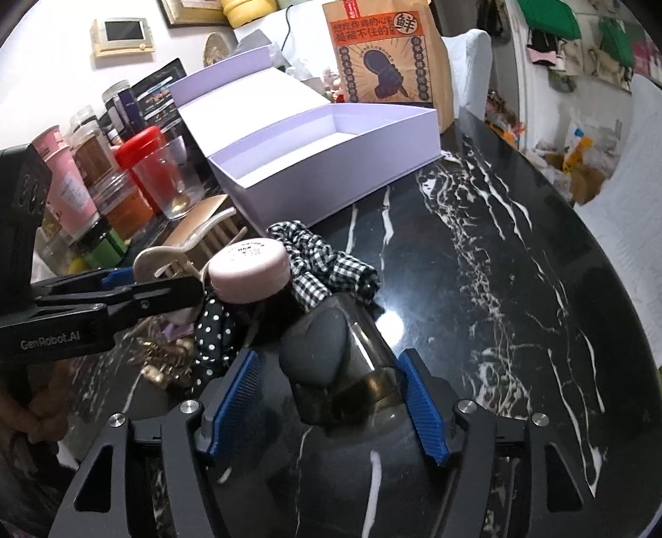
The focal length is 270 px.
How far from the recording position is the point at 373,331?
0.112 metres

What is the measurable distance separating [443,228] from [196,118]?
440 millimetres

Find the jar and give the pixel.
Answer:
[347,367]

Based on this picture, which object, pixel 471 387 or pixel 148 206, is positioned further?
pixel 148 206

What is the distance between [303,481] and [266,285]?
0.338 feet

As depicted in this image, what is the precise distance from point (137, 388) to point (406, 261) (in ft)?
0.716

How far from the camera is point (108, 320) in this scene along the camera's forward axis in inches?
3.11

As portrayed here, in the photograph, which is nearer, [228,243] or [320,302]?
[320,302]

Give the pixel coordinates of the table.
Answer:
(486, 289)

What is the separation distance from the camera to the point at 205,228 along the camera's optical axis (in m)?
0.161

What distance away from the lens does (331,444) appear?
0.336 ft

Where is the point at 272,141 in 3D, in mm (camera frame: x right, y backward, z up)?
(-89, -373, 197)

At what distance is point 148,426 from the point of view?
2.41 inches

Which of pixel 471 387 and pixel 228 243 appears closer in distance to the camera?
pixel 471 387

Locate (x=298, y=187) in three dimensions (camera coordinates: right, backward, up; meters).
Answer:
(-0.026, -0.204, 0.065)

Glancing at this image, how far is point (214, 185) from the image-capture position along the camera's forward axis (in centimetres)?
40.5

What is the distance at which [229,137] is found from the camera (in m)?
0.350

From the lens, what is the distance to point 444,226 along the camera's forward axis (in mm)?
186

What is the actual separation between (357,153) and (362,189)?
0.115 feet
